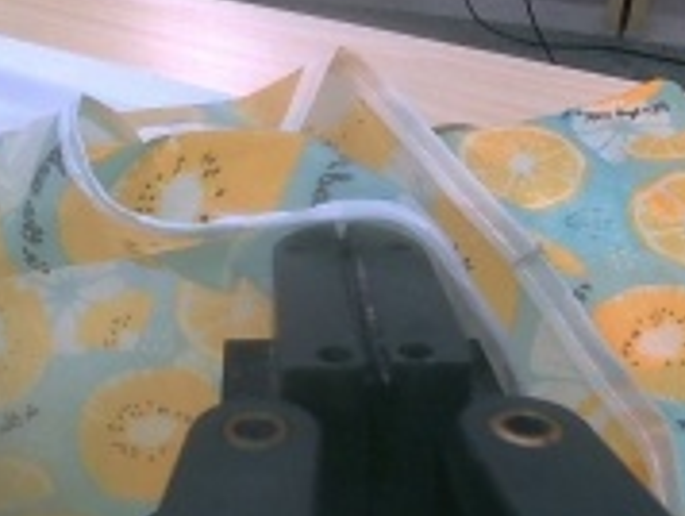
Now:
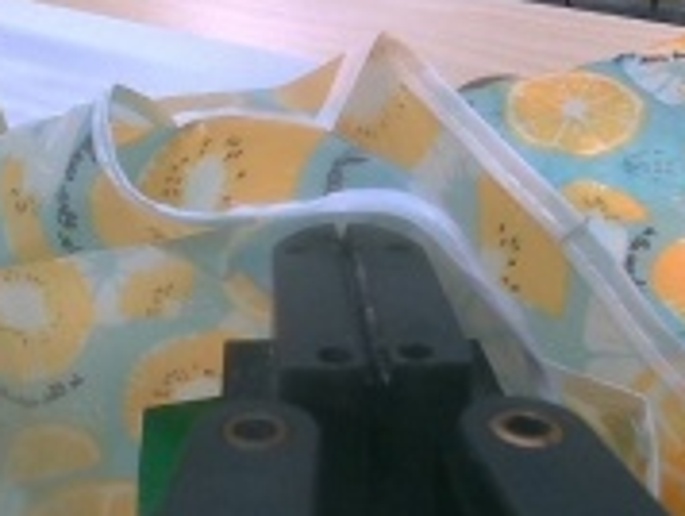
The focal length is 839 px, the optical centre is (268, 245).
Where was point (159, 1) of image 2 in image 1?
[128, 38]
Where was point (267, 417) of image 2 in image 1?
on the gripper
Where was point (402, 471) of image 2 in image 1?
on the gripper
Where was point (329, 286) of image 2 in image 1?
on the gripper
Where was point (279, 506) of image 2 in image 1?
on the gripper
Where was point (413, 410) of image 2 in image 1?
on the gripper
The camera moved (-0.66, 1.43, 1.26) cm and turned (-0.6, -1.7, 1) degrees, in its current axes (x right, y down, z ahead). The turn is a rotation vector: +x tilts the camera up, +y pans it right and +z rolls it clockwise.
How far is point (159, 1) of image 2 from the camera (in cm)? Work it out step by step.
In image 1: (128, 38)
Lens distortion: small
With the camera's turn undone = (128, 38) rotated by (0.6, 1.7, -1) degrees = (149, 32)
Disparity in y = 32 − 1 = 31 px
Pixels from centre = 32 − 245 = -213 px
Depth = (focal length × move down − pixels from centre × move ahead) / disparity = (839 × 1.43 − (-213) × 1.26) / 31 = (1199.77 − (-268.38)) / 31 = 1468.15 / 31 = 47.4 cm
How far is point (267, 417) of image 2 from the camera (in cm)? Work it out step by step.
In image 1: it moves with the camera, so can't triangulate
Depth ≈ 7.1 cm
